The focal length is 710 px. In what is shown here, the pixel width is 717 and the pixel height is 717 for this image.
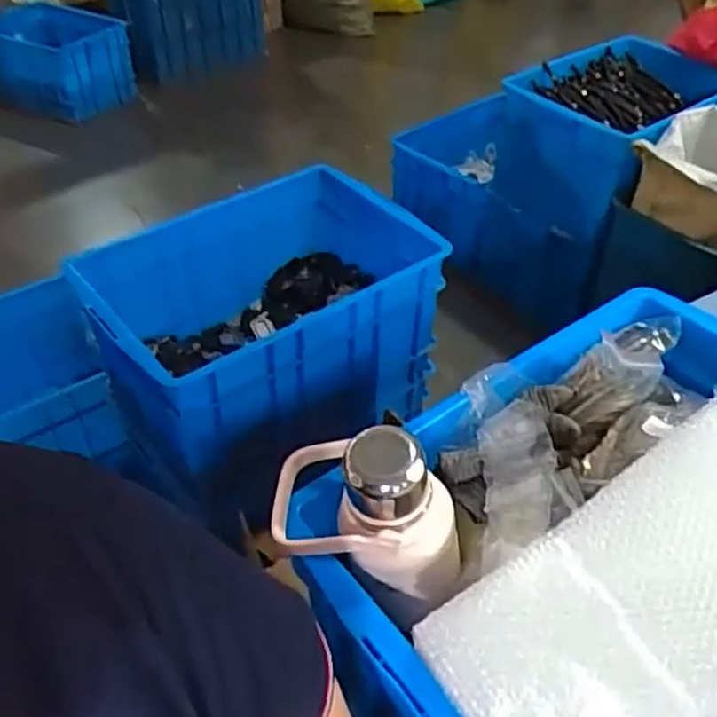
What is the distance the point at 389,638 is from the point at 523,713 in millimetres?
114

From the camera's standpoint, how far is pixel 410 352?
4.214 feet

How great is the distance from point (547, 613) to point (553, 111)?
1.439 meters

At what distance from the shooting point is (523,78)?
1775mm

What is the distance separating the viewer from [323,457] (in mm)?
639

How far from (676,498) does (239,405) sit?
0.714 meters

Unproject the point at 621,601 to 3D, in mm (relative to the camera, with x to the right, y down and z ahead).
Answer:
(181, 167, 487)

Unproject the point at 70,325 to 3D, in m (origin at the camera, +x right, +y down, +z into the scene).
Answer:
(-0.608, -0.070, 1.491)

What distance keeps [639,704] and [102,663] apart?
361mm

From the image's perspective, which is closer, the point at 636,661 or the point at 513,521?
the point at 636,661

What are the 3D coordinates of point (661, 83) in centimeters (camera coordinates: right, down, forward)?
(79.3, -71.9, 185.0)

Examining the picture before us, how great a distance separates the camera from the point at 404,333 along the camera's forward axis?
1.233 m

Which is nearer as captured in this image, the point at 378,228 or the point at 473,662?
the point at 473,662

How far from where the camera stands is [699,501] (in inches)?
19.66

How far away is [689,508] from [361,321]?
675 mm

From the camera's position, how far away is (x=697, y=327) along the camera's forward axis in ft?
2.667

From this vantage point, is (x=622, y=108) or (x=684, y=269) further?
(x=622, y=108)

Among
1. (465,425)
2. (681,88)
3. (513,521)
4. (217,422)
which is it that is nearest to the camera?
(513,521)

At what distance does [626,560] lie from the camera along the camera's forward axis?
500mm

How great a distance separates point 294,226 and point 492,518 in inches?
36.65

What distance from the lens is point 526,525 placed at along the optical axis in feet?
1.916

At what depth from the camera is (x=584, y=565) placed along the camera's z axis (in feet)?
1.659

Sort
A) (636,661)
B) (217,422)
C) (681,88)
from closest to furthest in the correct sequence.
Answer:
(636,661) < (217,422) < (681,88)
